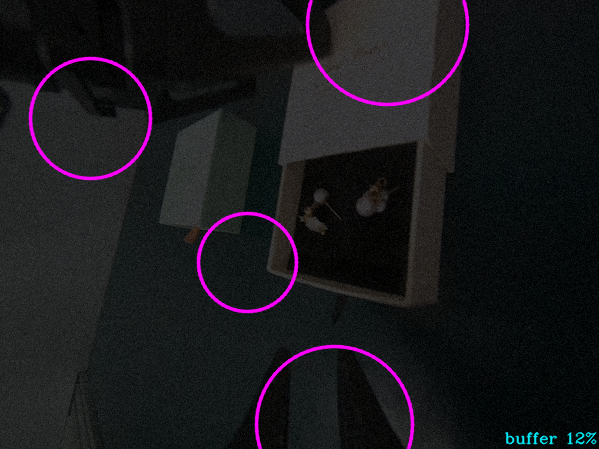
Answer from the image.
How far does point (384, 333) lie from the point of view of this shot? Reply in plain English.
The camera is 122 millimeters from point (384, 333).
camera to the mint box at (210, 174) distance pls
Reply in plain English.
About 201 millimeters.
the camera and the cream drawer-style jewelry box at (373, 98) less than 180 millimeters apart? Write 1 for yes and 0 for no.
1
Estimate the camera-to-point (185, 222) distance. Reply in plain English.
The camera is 208 millimeters from point (185, 222).
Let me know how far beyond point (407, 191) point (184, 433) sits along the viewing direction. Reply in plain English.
111 millimeters farther.
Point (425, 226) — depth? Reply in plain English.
The camera is 94 millimeters from point (425, 226).
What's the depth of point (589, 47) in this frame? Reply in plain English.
Maybe 90 millimeters.
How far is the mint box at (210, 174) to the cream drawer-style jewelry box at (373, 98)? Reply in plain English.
I get 141 millimeters.
